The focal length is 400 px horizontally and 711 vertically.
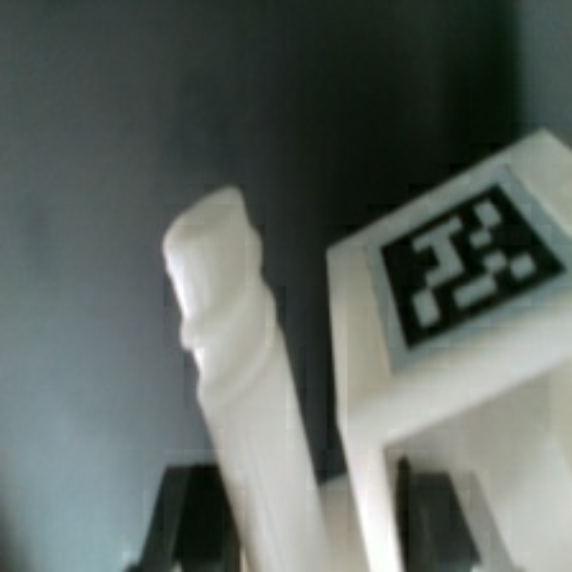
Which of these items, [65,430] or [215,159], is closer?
[215,159]

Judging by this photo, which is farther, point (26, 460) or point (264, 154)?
point (26, 460)

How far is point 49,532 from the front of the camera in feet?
0.39

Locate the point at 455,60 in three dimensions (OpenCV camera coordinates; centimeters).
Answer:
(3.4, -2.6, 8.3)

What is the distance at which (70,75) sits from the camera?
8.6cm

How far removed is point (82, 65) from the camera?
8.5 centimetres

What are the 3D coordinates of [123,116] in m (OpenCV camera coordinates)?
(-0.036, -0.020, 0.088)

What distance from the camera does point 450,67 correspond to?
8.4 centimetres

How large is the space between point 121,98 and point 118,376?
41 mm

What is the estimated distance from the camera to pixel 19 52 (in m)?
0.09

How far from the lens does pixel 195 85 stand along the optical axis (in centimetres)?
8.6

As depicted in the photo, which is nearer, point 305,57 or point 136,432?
point 305,57

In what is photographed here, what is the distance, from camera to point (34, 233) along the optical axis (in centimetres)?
9.6

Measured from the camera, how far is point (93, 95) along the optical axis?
0.09 metres

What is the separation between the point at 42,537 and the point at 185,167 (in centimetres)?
8.2

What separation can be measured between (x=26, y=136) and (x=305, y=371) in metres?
0.07

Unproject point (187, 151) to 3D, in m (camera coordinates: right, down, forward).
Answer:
(-0.023, -0.016, 0.090)

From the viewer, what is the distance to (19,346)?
104mm

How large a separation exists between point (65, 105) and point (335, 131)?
5.9 centimetres

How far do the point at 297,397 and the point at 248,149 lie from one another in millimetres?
39

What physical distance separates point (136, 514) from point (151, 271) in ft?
0.15
